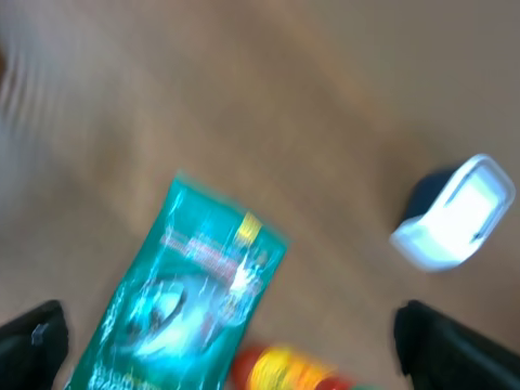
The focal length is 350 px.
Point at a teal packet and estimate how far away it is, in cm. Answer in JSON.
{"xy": [168, 334], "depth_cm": 30.6}
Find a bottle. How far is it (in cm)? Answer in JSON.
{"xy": [272, 367], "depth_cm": 29.3}
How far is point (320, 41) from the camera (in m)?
0.51
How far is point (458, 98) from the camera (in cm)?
45.7
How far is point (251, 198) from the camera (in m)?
0.40
